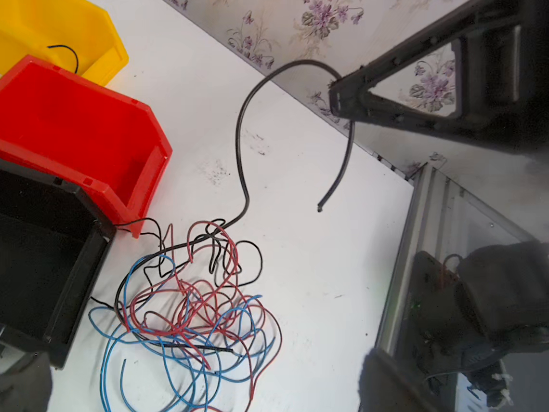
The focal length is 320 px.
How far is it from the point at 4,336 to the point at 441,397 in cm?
43.5

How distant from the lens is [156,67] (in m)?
0.484

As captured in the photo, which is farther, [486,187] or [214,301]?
[486,187]

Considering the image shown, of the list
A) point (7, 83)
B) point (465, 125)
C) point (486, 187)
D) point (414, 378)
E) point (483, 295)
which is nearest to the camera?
point (465, 125)

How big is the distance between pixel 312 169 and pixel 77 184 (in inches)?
14.21

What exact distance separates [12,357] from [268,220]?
30.2cm

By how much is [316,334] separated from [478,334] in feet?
0.538

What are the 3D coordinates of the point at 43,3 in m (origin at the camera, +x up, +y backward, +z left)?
(0.256, -0.367, 0.310)

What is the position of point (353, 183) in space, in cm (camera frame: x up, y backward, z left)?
(3.5, -56.0, -12.0)

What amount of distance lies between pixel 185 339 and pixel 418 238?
39.6 cm

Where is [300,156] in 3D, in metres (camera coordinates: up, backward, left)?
(0.075, -0.534, -0.036)

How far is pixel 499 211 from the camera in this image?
28.00 inches

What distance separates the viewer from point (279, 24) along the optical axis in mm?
646

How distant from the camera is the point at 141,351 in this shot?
28.4 centimetres

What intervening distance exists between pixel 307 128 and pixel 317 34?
0.191 m

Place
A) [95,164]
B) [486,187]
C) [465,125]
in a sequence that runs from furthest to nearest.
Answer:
[486,187] → [95,164] → [465,125]

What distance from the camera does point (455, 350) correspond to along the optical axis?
0.429 metres

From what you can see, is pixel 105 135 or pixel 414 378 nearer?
pixel 105 135

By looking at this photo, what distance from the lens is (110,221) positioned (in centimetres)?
28.4

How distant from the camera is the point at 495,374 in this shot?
0.447m

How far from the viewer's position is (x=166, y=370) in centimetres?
28.8

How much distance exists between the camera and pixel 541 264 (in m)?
0.362

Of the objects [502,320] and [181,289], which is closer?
[181,289]
